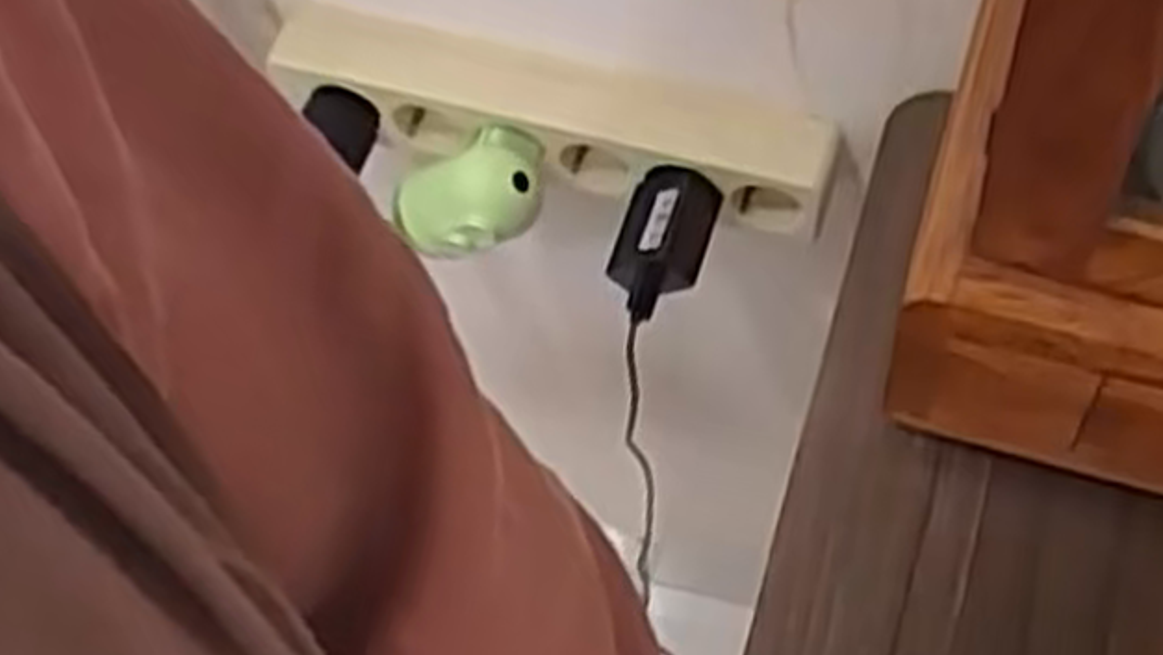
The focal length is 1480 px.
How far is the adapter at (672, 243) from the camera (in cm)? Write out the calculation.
Edge pixels: (685, 167), (633, 323)
Real span ≈ 8.0 cm
Span in pixels = √((685 − 633)² + (323 − 167)²) = 164 px
Distance = focal length × real span ÷ span in pixels = 1480 × 8.0 ÷ 164 = 72.2 cm
